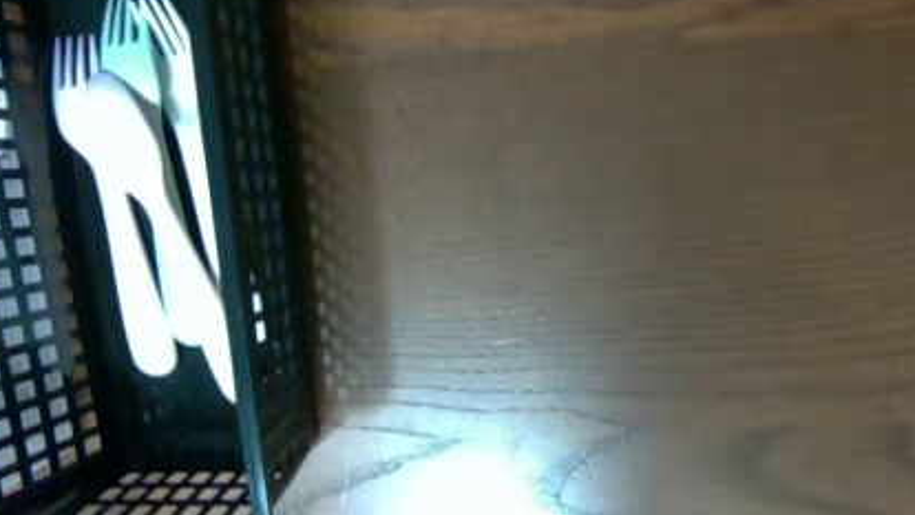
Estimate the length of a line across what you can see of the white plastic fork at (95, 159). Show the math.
Physical size ≈ 15.6 cm
Edge pixels: (64, 39), (152, 375)
Size in pixels = √((152 − 64)² + (375 − 39)²) = 347 px
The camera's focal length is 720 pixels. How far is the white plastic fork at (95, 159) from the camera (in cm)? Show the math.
Distance = focal length × physical size / size in pixels = 720 × 15.6 / 347 = 32.4 cm
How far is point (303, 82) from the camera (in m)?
0.323
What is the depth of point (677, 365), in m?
0.344
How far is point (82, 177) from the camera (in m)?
0.330
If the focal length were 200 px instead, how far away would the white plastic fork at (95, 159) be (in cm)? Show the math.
Distance = focal length × physical size / size in pixels = 200 × 15.6 / 347 = 9.0 cm
